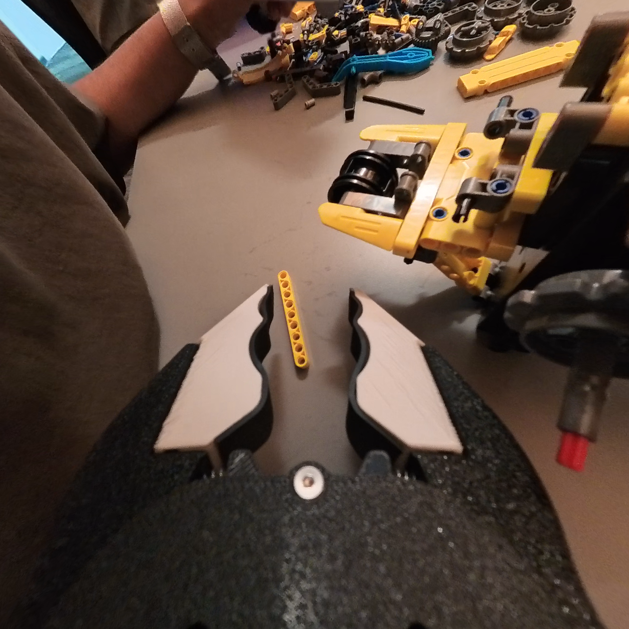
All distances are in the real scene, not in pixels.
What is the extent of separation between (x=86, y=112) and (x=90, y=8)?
2.879 ft

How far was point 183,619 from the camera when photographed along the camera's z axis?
3.7 centimetres

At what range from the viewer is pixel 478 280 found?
0.483 feet

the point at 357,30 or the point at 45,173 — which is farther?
the point at 357,30

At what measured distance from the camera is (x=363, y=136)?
13.2 cm

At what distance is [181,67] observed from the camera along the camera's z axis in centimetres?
29.5

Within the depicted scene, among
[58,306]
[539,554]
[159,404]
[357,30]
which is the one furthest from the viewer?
[357,30]

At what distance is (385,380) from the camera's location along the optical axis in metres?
0.079

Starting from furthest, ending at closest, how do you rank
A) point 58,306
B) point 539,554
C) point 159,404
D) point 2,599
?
point 58,306, point 2,599, point 159,404, point 539,554

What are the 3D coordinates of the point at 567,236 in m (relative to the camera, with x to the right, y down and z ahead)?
(0.073, -0.023, 0.076)

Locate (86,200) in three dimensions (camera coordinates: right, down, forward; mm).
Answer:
(-166, -83, 192)

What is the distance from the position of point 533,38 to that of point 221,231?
32.7 centimetres

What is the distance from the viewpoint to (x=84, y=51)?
0.791m

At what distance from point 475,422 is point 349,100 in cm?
29.7

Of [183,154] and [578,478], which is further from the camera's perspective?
[183,154]

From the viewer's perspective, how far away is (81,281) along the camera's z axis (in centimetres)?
17.1

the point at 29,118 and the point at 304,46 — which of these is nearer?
the point at 29,118

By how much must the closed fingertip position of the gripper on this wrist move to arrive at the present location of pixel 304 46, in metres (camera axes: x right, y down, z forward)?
(-0.012, -0.304, 0.160)

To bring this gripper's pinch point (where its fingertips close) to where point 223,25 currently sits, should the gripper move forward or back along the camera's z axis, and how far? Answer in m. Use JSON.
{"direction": "forward", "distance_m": 0.118}

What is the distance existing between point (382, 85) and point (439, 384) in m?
0.307

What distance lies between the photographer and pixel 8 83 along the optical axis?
0.191m

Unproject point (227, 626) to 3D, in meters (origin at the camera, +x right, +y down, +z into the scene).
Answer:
(-0.012, 0.043, 0.037)

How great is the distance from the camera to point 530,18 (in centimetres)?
23.1

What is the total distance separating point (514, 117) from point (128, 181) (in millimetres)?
402

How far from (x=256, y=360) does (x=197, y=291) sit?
0.486 feet

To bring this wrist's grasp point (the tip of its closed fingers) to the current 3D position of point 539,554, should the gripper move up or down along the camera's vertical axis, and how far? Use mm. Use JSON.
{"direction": "down", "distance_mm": 56}

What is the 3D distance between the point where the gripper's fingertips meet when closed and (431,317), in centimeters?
7.4
